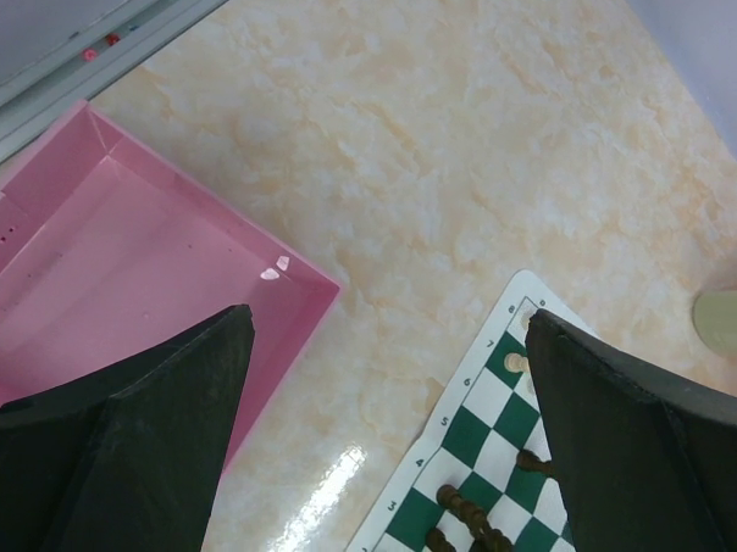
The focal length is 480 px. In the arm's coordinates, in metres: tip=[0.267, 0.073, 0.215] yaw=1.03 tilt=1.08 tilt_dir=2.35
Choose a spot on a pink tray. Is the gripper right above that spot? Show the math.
Pink tray: pixel (112, 252)
Going straight down, the gripper lands at: (270, 328)
Offset right in the picture ~ -0.099 m
Offset up in the picture ~ 0.047 m
Picture right, in the arm's axes = (cos(yaw), sin(yaw)) = (cos(1.03), sin(1.03)) = (0.515, 0.857)
Picture up, in the arm's axes = (-sin(yaw), cos(yaw)) = (-0.857, 0.515)
Move = offset right * picture right + offset up * picture up = -0.099 * (0.515, 0.857) + 0.047 * (-0.857, 0.515) = (-0.091, -0.061) m
Goal = tip + move = (0.267, 0.073) + (-0.091, -0.061) = (0.176, 0.012) m
Distance to move = sqrt((-0.091)**2 + (-0.061)**2) = 0.110 m
Lined up (within 0.02 m)? 0.110 >= 0.02, so no
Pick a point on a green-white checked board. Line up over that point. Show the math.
Green-white checked board: pixel (483, 418)
Going straight down, the gripper lands at: (270, 328)
Offset right in the picture ~ 0.177 m
Offset up in the picture ~ -0.071 m
Picture right, in the arm's axes = (cos(yaw), sin(yaw)) = (cos(1.03), sin(1.03)) = (0.515, 0.857)
Picture up, in the arm's axes = (-sin(yaw), cos(yaw)) = (-0.857, 0.515)
Move = offset right * picture right + offset up * picture up = 0.177 * (0.515, 0.857) + (-0.071) * (-0.857, 0.515) = (0.152, 0.115) m
Goal = tip + move = (0.267, 0.073) + (0.152, 0.115) = (0.419, 0.188) m
Distance to move = sqrt(0.152**2 + 0.115**2) = 0.191 m
Lined up before moving (within 0.02 m)? 0.191 >= 0.02, so no
